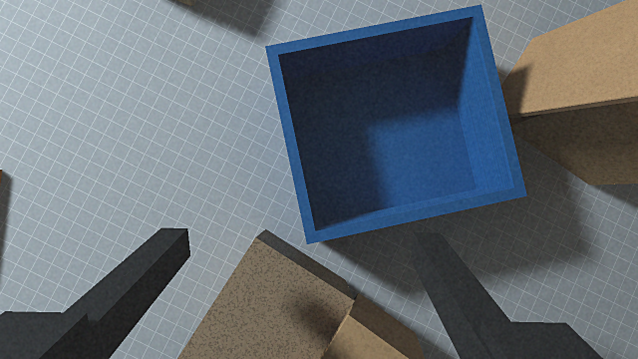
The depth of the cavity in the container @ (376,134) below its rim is 4.5 centimeters.
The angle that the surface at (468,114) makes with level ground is 90 degrees.
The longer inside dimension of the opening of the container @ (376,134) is 12.4 centimeters.
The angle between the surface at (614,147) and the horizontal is 90 degrees.
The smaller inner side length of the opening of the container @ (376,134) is 10.9 centimeters.
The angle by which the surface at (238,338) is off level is 0 degrees.
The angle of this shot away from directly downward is 3 degrees.
